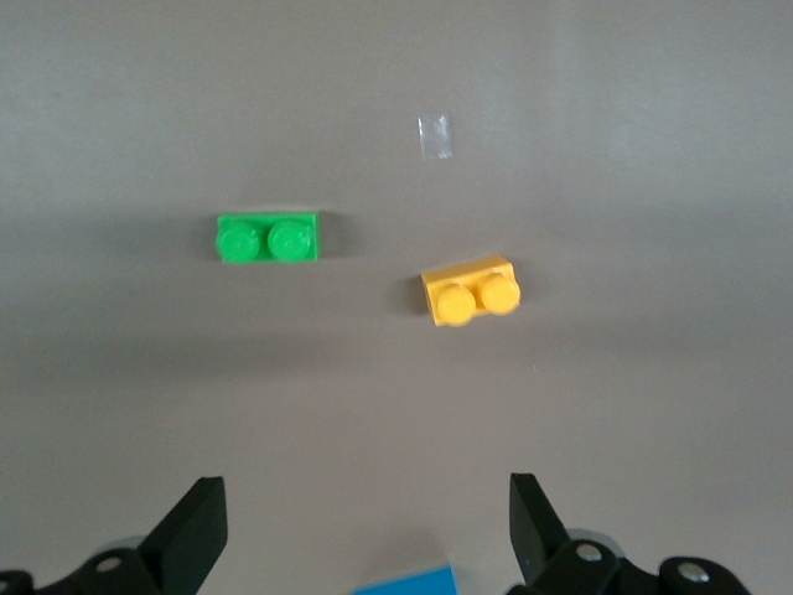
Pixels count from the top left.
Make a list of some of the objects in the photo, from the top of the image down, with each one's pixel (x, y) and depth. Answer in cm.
- clear tape piece: [435, 132]; 34.1 cm
- green toy brick: [243, 238]; 29.9 cm
- yellow toy brick: [456, 295]; 32.7 cm

